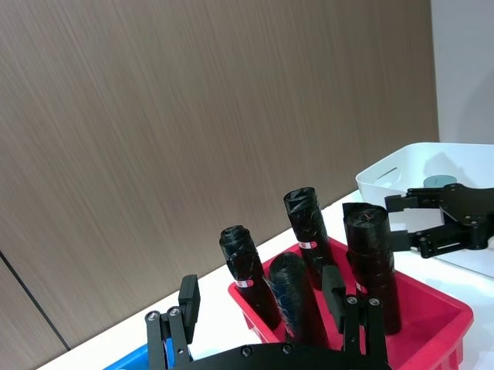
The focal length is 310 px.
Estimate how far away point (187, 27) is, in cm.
50.8
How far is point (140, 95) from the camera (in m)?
0.497
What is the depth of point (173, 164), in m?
0.542
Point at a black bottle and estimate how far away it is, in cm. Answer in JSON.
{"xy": [239, 250], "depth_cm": 38.3}
